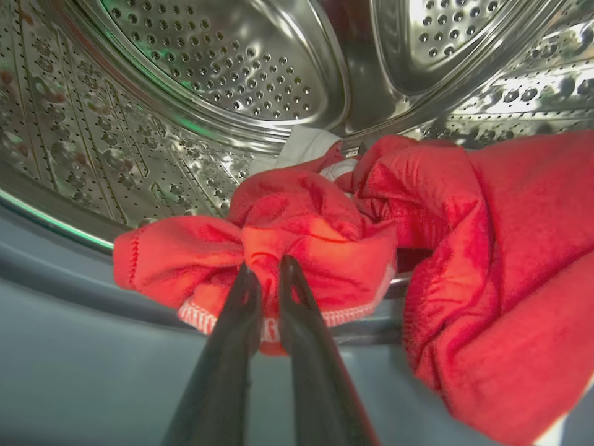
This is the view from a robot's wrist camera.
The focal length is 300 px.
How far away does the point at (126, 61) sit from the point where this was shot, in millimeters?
around 338 millimeters

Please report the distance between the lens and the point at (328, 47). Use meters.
around 0.339 meters

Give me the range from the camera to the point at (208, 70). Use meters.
around 0.359 meters

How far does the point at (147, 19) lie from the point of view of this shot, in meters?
around 0.313 meters

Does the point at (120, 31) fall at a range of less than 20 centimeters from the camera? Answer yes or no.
no

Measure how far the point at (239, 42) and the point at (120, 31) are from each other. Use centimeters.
around 13.3 centimeters

